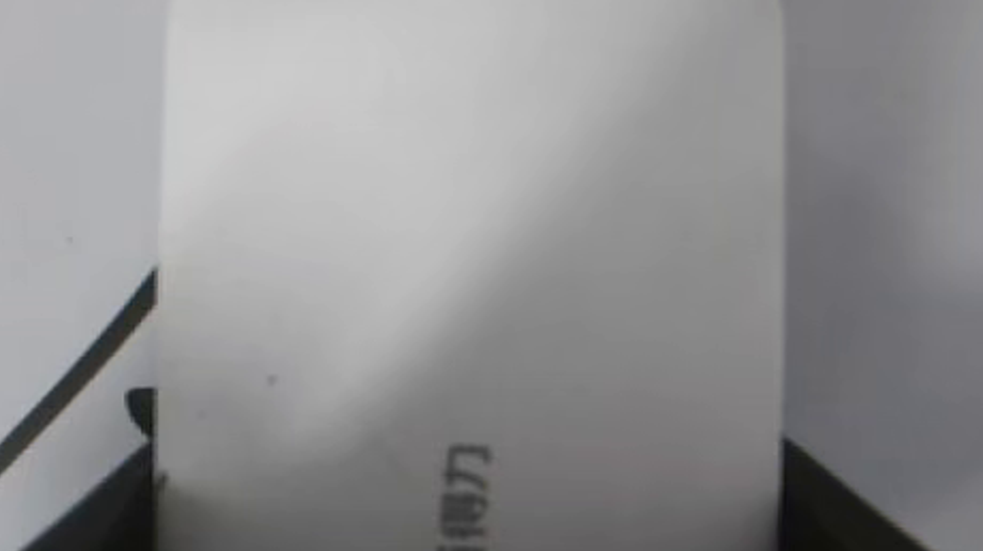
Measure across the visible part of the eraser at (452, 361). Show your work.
True size ≈ 6.1 cm
Edges: (157, 361), (781, 361)
Size in the image = 781 − 157 = 624 px
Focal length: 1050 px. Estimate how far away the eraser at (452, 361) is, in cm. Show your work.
Depth = focal length × true size ÷ size in the image = 1050 × 6.1 ÷ 624 = 10.3 cm
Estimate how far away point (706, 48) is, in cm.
10.1
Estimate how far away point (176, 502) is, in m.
0.10
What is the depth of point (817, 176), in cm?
13.5
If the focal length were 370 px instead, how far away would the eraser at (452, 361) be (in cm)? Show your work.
Depth = focal length × true size ÷ size in the image = 370 × 6.1 ÷ 624 = 3.6 cm
